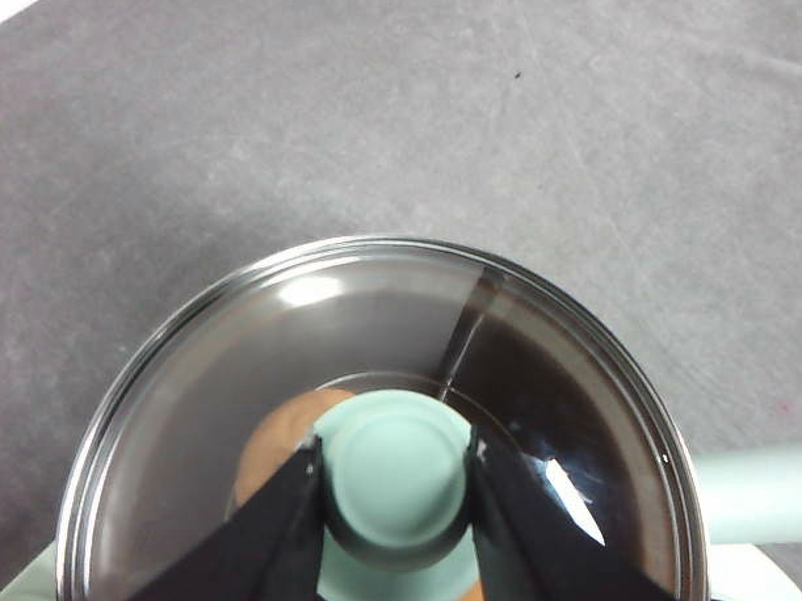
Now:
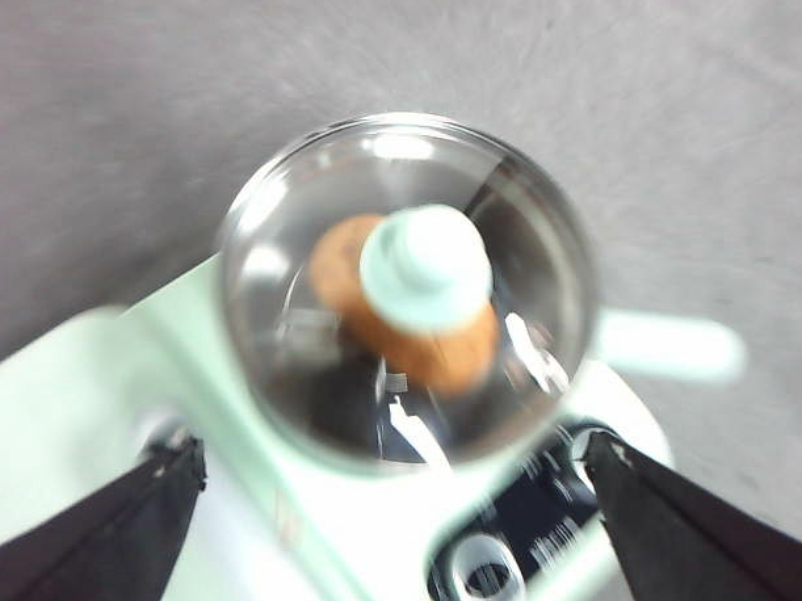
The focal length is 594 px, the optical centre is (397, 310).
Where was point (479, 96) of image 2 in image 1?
[452, 172]
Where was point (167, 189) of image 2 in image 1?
[89, 366]
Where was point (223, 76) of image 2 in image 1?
[145, 214]
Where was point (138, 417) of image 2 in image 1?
out of view
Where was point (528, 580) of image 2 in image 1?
out of view
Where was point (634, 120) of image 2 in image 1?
[643, 160]
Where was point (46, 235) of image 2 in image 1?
out of view
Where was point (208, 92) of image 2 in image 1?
[128, 236]
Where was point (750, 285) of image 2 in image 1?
out of view
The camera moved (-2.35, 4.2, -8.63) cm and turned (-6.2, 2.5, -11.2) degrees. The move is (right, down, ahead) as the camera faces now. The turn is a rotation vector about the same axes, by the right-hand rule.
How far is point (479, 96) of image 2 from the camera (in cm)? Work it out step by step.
Match in image 1: (452, 172)
Lens distortion: small
With the camera's turn undone = (452, 172) rotated by (6.2, -2.5, 11.2) degrees = (460, 115)
Parallax in x = 460 - 479 = -19 px
Pixels from centre = 460 - 397 = 63 px
Depth = (focal length × move right - pixels from centre × move ahead) / parallax = (594 × (-2.35) - 63 × (-8.63)) / (-19) = (-1395.9 - (-543.69)) / (-19) = -852.21 / (-19) = 44.9 cm
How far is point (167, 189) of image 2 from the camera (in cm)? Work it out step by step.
Match in image 1: (89, 366)
Lens distortion: small
With the camera's turn undone = (89, 366) rotated by (6.2, -2.5, 11.2) degrees = (56, 238)
Parallax in x = 56 - 167 = -111 px
Pixels from centre = 56 - 397 = -341 px
Depth = (focal length × move right - pixels from centre × move ahead) / parallax = (594 × (-2.35) - (-341) × (-8.63)) / (-111) = (-1395.9 - 2942.83) / (-111) = -4338.73 / (-111) = 39.1 cm
